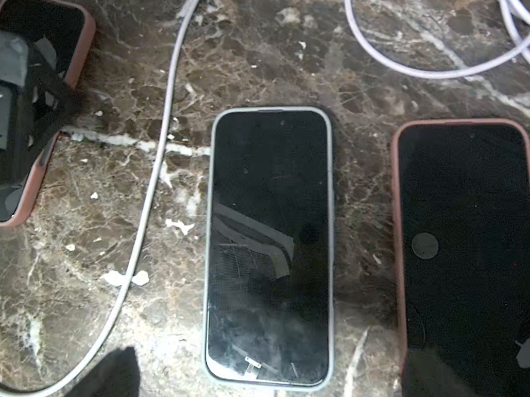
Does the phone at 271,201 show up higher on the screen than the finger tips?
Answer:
Yes.
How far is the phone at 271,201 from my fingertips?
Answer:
11.6 centimeters from the fingertips.
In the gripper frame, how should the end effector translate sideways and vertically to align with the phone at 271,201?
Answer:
It's 0.3 centimeters to the right and 2.3 centimeters down.
